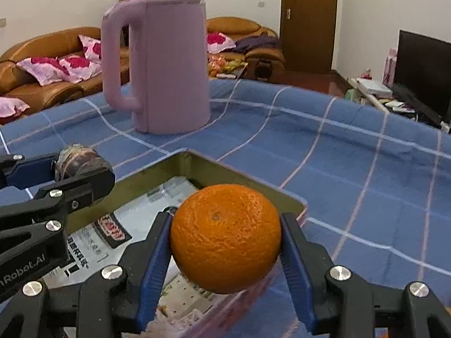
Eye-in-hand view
If objects were handed over in order from the top of the image to the bottom, which of the large orange @ column 226, row 229 or the tall pink kettle would be handed over last?
1) the tall pink kettle 2) the large orange
Answer: 2) the large orange
Is the tall pink kettle more likely than the large orange @ column 226, row 229 to fit entirely within the robot hand?
1) no 2) yes
Answer: 1) no
Does the large orange @ column 226, row 229 fail to be nearer the lens than the tall pink kettle?
1) yes 2) no
Answer: 2) no
Moving straight at a fixed speed, which of the tall pink kettle or the large orange @ column 226, row 229 would take the camera more seconds to touch?
1) the tall pink kettle 2) the large orange
Answer: 1) the tall pink kettle
Which would be harder to squeeze onto a nearly full shelf, the tall pink kettle or the large orange @ column 226, row 229?
1) the large orange 2) the tall pink kettle
Answer: 2) the tall pink kettle
With scissors working up from the picture's bottom, which of the tall pink kettle or the large orange @ column 226, row 229 do they reach first?
1) the large orange 2) the tall pink kettle
Answer: 1) the large orange
